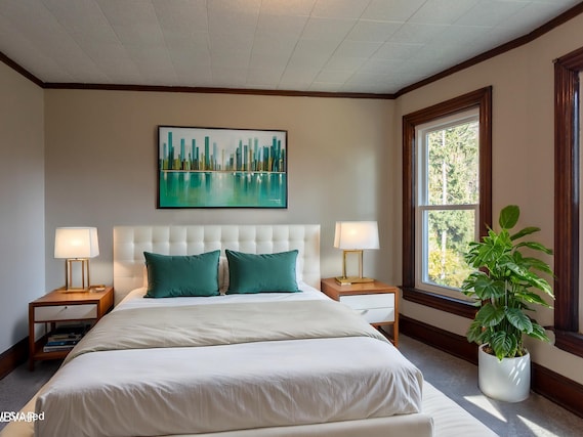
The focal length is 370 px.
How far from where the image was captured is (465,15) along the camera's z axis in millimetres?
2524

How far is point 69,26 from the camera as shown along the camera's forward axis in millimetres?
2509

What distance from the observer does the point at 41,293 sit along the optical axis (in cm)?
357

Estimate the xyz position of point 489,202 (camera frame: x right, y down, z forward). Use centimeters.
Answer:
(166, -14, 321)

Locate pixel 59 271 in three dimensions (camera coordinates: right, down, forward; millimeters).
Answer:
(-2317, 533, 3667)

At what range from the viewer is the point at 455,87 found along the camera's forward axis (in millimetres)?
3490

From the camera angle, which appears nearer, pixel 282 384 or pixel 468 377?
pixel 282 384

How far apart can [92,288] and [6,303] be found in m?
0.66

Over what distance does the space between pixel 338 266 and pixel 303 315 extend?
69.4 inches

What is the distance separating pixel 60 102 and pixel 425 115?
364cm

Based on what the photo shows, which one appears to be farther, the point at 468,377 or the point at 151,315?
the point at 468,377

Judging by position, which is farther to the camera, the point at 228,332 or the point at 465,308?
the point at 465,308

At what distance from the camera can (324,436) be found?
5.30ft

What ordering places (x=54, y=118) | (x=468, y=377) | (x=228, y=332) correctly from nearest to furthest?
(x=228, y=332)
(x=468, y=377)
(x=54, y=118)

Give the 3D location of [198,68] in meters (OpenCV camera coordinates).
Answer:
(-0.83, -1.34, 3.32)

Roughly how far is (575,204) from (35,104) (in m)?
4.54

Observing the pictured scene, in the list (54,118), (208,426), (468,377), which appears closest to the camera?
(208,426)

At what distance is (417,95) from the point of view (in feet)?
12.9

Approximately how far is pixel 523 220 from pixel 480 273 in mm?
555

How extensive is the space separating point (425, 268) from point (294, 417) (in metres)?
2.73

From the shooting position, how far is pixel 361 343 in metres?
2.05

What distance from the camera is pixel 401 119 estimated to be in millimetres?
4154

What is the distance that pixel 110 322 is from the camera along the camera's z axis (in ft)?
7.54
